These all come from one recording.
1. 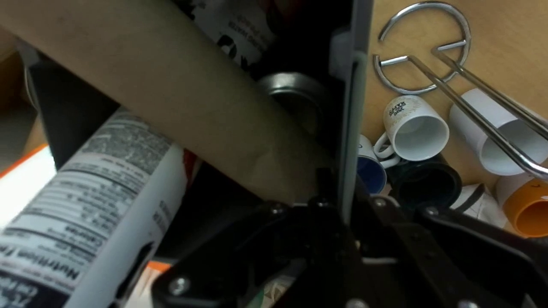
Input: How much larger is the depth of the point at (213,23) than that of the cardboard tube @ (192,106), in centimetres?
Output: 5.3 cm behind.
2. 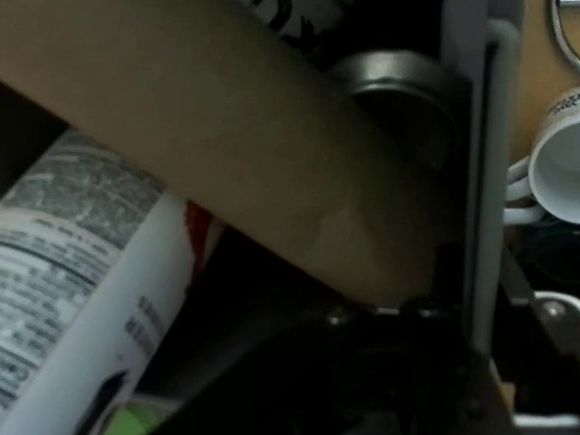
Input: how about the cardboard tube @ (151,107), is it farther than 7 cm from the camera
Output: Yes.
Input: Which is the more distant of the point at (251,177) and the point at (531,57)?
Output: The point at (531,57) is the more distant one.
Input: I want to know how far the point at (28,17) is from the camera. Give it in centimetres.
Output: The point at (28,17) sits about 12.0 cm away.
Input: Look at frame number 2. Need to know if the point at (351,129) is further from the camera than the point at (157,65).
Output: Yes.
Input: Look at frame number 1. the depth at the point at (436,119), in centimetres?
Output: About 46.3 cm from the camera.
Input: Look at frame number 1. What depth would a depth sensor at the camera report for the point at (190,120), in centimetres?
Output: 13.3 cm, roughly.
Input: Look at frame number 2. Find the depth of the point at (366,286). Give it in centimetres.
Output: 16.6 cm or so.
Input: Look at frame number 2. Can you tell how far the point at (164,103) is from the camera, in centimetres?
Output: It's roughly 13.1 cm from the lens.
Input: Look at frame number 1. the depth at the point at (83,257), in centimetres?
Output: 11.5 cm from the camera.
